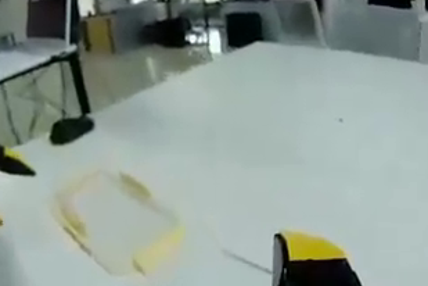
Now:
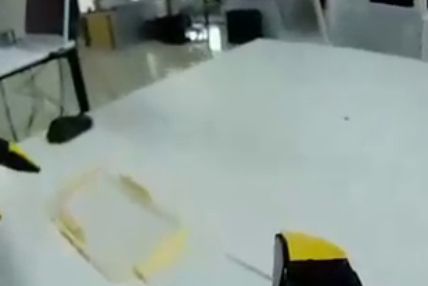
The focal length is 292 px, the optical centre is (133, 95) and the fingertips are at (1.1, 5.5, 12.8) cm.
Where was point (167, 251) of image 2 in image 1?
[166, 246]
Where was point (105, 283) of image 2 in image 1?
[107, 277]
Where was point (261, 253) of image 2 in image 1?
[258, 249]
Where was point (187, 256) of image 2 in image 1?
[186, 250]
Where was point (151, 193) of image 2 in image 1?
[150, 190]
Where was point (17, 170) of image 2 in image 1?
[13, 174]
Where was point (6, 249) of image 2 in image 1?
[6, 248]
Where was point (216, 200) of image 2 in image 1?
[214, 198]
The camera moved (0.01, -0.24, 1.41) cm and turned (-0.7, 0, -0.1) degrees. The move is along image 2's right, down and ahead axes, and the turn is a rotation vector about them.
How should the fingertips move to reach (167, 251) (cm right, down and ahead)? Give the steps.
Same point in image 1: (166, 246)
Lens distortion: too large to triangulate
Estimated depth ≈ 27.1 cm
Right of the camera ≈ 3.5 cm
Down from the camera ≈ 16.1 cm
Offset = (right, down, depth) - fingertips = (3.5, 16.1, 27.1) - (1.1, 5.5, 12.8) = (2.4, 10.6, 14.3) cm
Between the fingers? no
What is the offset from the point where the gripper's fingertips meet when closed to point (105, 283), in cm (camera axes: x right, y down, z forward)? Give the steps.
Same point in image 1: (107, 277)
Lens distortion: too large to triangulate
Estimated depth ≈ 24.1 cm
Right of the camera ≈ -2.7 cm
Down from the camera ≈ 18.3 cm
Offset = (right, down, depth) - fingertips = (-2.7, 18.3, 24.1) - (1.1, 5.5, 12.8) = (-3.8, 12.8, 11.3) cm
Between the fingers? no
